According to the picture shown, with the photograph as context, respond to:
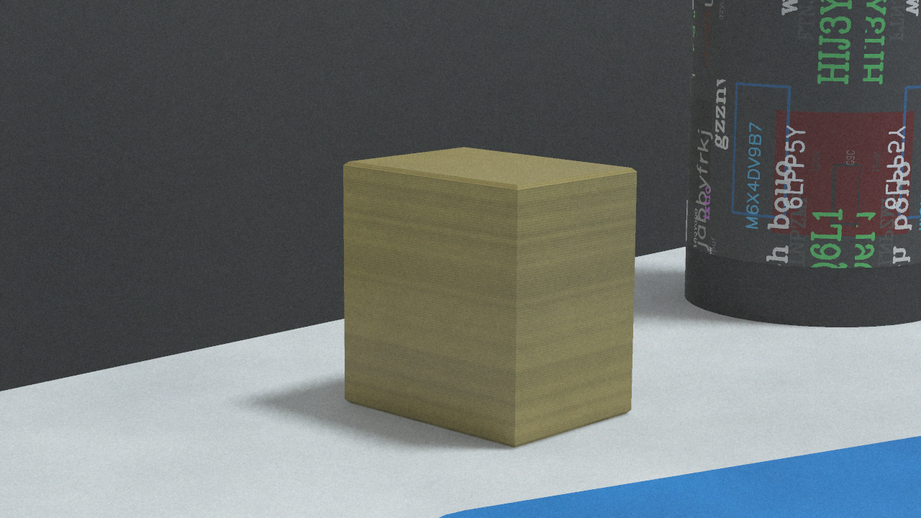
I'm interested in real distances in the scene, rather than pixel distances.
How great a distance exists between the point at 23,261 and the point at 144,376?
202 millimetres

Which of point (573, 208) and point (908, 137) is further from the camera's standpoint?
point (908, 137)

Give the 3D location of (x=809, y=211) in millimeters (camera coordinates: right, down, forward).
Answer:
(86, -12, 438)

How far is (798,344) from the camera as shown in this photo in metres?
0.425

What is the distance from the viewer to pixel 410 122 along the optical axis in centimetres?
70.0

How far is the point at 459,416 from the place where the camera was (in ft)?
1.141

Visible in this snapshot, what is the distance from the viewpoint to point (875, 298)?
442 mm

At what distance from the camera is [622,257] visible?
355mm

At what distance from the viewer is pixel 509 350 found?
0.336 metres

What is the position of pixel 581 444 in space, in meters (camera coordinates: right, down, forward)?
(0.023, 0.035, 0.343)

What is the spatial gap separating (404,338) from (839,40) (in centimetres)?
14.3

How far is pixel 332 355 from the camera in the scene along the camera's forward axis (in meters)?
0.412

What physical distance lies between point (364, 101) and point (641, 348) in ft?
0.931

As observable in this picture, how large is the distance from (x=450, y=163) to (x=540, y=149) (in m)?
0.402

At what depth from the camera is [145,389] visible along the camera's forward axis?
1.249ft

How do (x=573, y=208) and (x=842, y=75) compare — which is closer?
(x=573, y=208)

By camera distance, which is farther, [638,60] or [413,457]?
[638,60]
